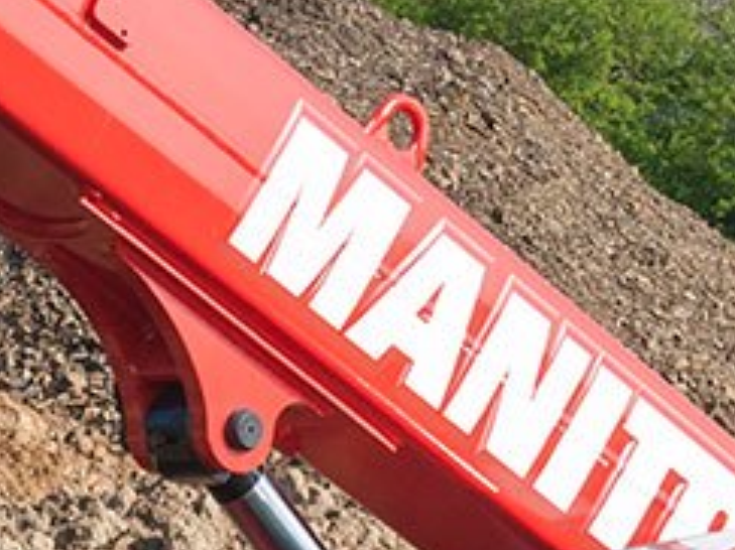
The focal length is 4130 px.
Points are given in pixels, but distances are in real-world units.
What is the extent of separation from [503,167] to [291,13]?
1479 mm

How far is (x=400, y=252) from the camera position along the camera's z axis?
4937 millimetres

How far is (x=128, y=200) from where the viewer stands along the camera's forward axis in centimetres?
470

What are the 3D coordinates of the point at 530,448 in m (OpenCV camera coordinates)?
(0.19, 0.21, 5.01)

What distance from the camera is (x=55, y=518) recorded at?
9.49m

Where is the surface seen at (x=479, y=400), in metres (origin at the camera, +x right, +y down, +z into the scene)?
(0.13, 0.15, 4.96)

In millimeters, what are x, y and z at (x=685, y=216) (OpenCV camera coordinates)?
(1226, -231, 16390)

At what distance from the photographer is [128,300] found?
4.89 m

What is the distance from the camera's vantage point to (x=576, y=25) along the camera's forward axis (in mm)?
29209

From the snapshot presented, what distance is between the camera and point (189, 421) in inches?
194

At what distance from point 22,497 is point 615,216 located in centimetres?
408

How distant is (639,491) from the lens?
5119 millimetres

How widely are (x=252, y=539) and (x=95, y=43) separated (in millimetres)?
930

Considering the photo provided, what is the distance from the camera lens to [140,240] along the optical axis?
475cm

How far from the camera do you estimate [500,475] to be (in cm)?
500
